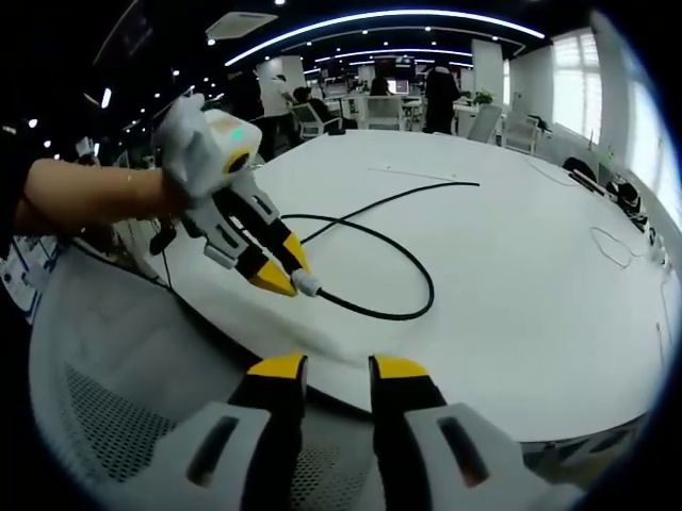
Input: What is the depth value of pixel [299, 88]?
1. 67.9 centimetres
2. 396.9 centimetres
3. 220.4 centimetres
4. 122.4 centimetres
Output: 3
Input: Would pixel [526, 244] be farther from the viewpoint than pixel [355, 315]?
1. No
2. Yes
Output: 2
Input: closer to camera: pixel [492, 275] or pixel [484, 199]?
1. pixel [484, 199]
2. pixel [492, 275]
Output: 2
